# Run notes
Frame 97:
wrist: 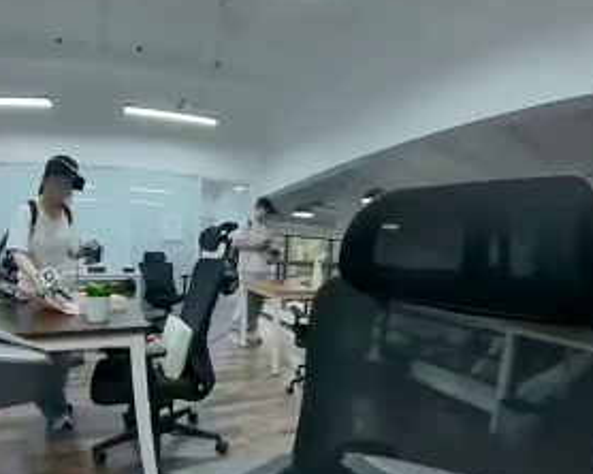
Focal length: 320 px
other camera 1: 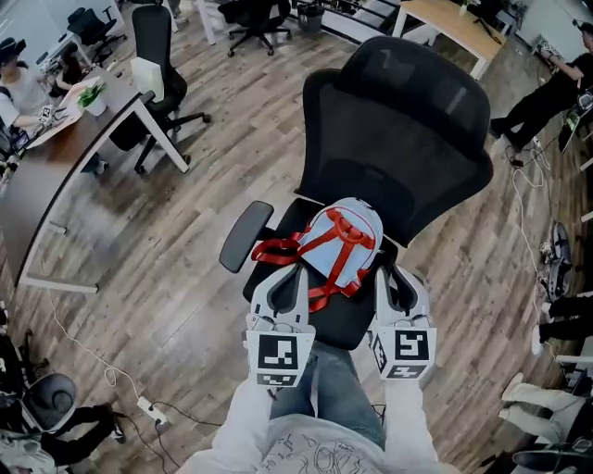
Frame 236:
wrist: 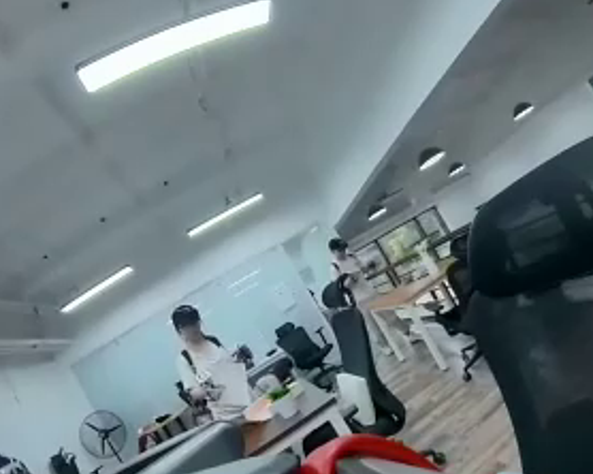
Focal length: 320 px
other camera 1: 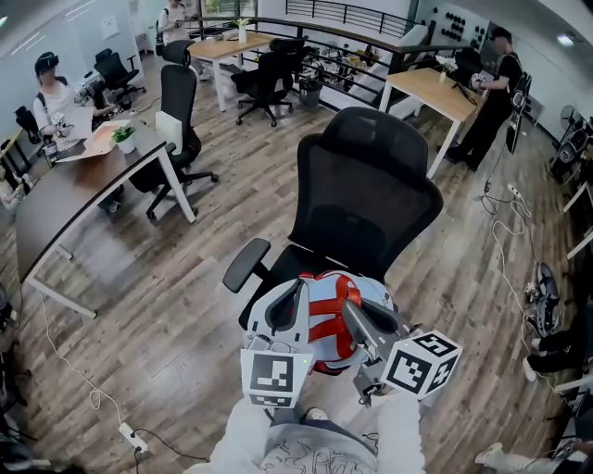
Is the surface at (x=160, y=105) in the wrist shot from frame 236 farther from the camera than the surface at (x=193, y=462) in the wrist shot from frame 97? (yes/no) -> Yes
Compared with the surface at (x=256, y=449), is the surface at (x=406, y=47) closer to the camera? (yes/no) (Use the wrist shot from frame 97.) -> No
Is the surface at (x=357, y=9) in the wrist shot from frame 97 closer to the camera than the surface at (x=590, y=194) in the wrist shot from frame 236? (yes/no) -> No
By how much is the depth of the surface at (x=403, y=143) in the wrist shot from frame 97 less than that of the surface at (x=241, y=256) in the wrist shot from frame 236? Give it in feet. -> 8.9 feet
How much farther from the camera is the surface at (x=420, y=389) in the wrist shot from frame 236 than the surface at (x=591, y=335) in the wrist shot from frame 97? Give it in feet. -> 7.1 feet
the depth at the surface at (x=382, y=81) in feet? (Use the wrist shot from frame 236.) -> About 10.2 feet
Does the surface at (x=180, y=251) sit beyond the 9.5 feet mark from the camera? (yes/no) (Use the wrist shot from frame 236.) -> Yes
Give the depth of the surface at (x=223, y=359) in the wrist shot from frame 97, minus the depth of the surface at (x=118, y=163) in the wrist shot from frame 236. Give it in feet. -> -2.3 feet
